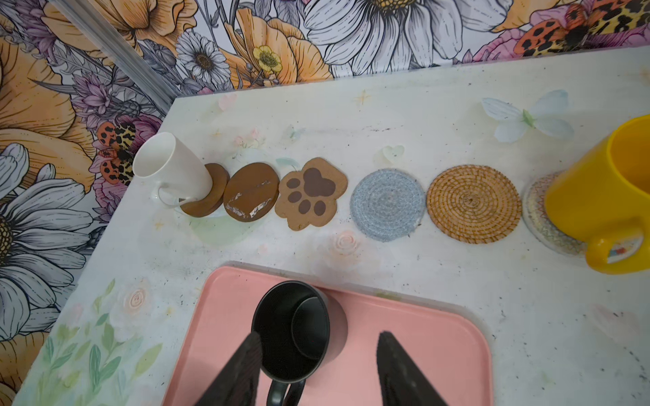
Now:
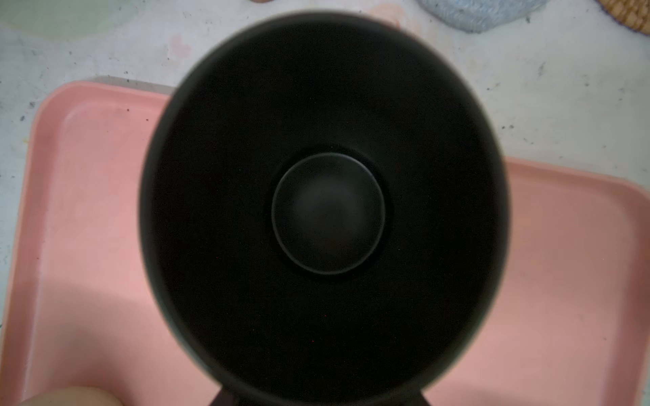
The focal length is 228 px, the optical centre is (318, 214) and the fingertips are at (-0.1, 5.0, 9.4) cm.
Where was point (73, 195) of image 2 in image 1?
[210, 313]
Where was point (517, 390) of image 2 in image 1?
out of view
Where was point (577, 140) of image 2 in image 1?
[441, 291]
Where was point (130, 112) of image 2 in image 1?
[240, 276]
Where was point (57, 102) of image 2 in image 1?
[214, 273]
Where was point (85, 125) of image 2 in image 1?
[221, 282]
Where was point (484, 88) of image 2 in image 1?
[392, 266]
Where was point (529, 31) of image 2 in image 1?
[410, 241]
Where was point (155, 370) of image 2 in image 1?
out of view
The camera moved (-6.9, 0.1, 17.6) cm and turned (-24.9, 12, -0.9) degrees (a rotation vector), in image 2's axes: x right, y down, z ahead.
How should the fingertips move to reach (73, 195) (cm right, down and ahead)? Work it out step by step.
Same point in image 1: (210, 313)
Lens distortion: small
With the camera's turn undone = (210, 313) rotated by (24.9, -12, 0.9) degrees = (156, 211)
Disparity in x = 156 − 73 = 83 px
Pixels from centre = 156 − 318 = -162 px
Depth = (focal length × move right − pixels from centre × move ahead) ÷ disparity = (228 × (-6.9) − (-162) × 17.6) ÷ 83 = (-1573.2 − (-2851.2)) ÷ 83 = 1278 ÷ 83 = 15.4 cm
Right of the camera = (x − centre x) × depth ÷ focal length = (73 − 318) × 15.4 ÷ 228 = -16.5 cm
Down from the camera = (y − centre y) × depth ÷ focal length = (195 − 214) × 15.4 ÷ 228 = -1.3 cm
From the fingertips = (right, down, depth) − fingertips = (-16.5, -1.3, 15.4) − (-0.1, 5.0, 9.4) = (-16.4, -6.3, 6.0) cm
Between the fingers? no
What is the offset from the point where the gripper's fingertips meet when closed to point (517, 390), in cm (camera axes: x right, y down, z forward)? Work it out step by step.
Same point in image 1: out of view, so can't triangulate
Estimated depth ≈ 13.7 cm
Right of the camera ≈ 12.1 cm
Down from the camera ≈ 9.9 cm
From the fingertips = (right, down, depth) − fingertips = (12.1, 9.9, 13.7) − (-0.1, 5.0, 9.4) = (12.2, 4.9, 4.3) cm
Between the fingers? no
